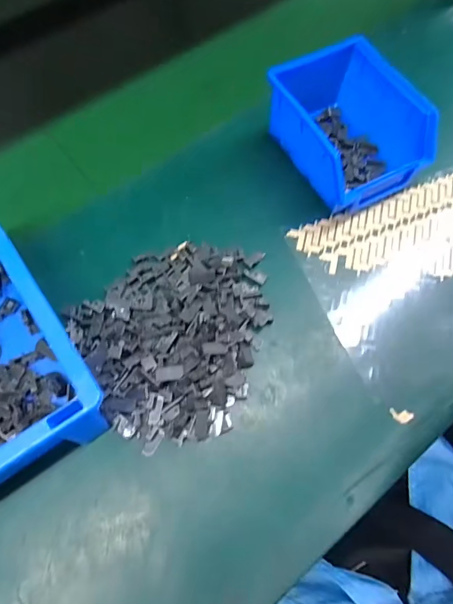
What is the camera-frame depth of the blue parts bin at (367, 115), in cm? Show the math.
Edges: (292, 59), (397, 190)
Real span across the line of sight ~ 16.3 cm
Apparent span = sqrt((397 - 292)**2 + (190 - 59)**2) = 168 px
Focal length ~ 410 px
Distance = focal length * real span / apparent span = 410 * 16.3 / 168 = 39.8 cm
